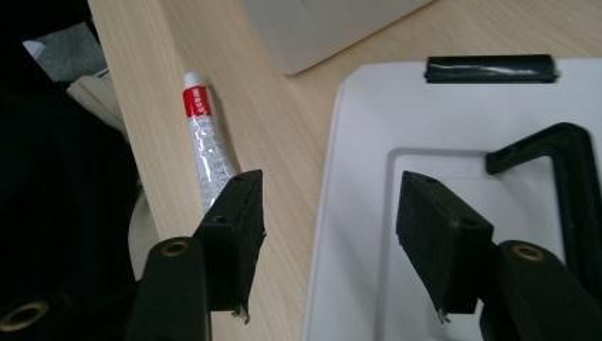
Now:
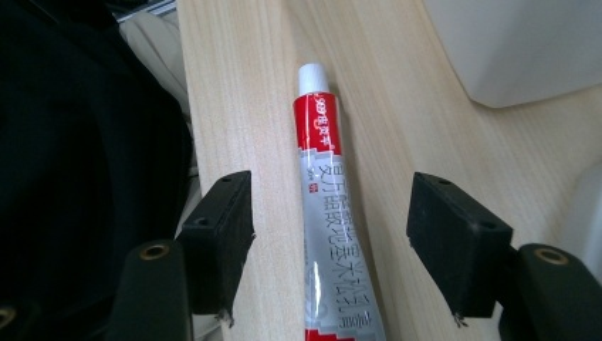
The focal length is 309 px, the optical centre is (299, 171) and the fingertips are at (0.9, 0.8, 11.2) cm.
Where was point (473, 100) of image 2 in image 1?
[283, 72]
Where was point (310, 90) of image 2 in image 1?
[190, 85]
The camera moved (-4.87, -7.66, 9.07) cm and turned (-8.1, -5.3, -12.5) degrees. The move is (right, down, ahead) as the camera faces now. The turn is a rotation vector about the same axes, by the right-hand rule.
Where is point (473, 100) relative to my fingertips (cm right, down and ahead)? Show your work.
Match in image 1: (283, 72)
Lens distortion: small
Without the rotation = (283, 72) rotated by (8.1, 5.3, 12.5) degrees = (339, 23)
Shift in x = 339 - 473 = -134 px
Pixels from centre = 339 - 299 = 40 px
Depth = (focal length * move right - pixels from centre * move ahead) / shift = (309 * (-4.87) - 40 * 9.07) / (-134) = (-1504.83 - 362.8) / (-134) = -1867.63 / (-134) = 13.9 cm
Right of the camera = (x - centre x) * depth / focal length = (473 - 299) * 13.9 / 309 = 7.8 cm
Down from the camera = (y - centre y) * depth / focal length = (100 - 171) * 13.9 / 309 = -3.2 cm
From the fingertips = (right, down, depth) - fingertips = (7.8, -3.2, 13.9) - (0.9, 0.8, 11.2) = (6.9, -4.0, 2.7) cm
Between the fingers? no
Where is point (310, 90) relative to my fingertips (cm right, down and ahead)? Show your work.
Match in image 1: (190, 85)
Lens distortion: small
Without the rotation = (190, 85) rotated by (8.1, 5.3, 12.5) degrees = (242, 19)
Shift in y = 19 - 90 = -71 px
Pixels from centre = 19 - 171 = -152 px
Depth = (focal length * move down - pixels from centre * move ahead) / shift = (309 * (-7.66) - (-152) * 9.07) / (-71) = (-2366.94 - (-1378.64)) / (-71) = -988.3 / (-71) = 13.9 cm
Right of the camera = (x - centre x) * depth / focal length = (310 - 299) * 13.9 / 309 = 0.5 cm
Down from the camera = (y - centre y) * depth / focal length = (90 - 171) * 13.9 / 309 = -3.6 cm
From the fingertips = (right, down, depth) - fingertips = (0.5, -3.6, 13.9) - (0.9, 0.8, 11.2) = (-0.4, -4.4, 2.7) cm
Between the fingers? no
